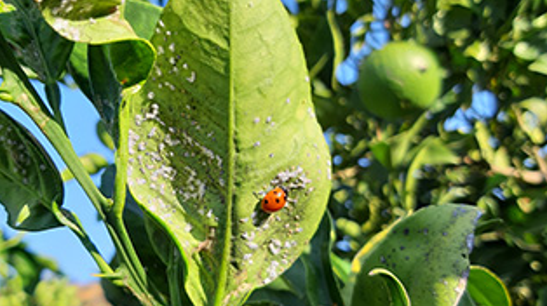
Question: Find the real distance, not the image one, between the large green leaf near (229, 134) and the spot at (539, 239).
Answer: 397 mm.

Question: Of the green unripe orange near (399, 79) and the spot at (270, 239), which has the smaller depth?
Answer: The spot at (270, 239).

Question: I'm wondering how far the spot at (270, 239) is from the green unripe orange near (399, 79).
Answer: 323 mm.

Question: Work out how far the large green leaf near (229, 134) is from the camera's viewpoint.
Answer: 279 mm.

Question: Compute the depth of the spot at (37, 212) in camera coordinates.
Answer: 306 mm.

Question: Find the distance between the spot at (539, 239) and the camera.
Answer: 624 mm.

